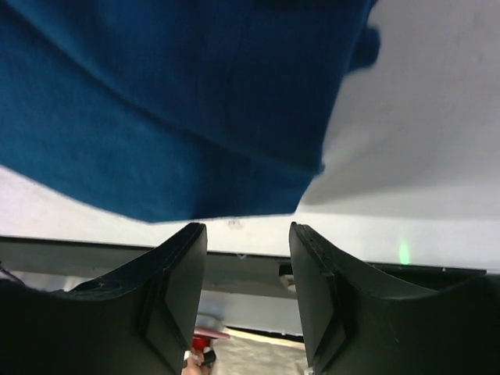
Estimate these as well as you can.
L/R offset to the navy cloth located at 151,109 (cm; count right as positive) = -2.6
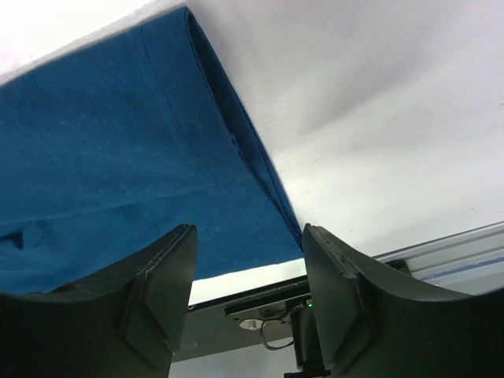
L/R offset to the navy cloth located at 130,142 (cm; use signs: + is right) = -6.0
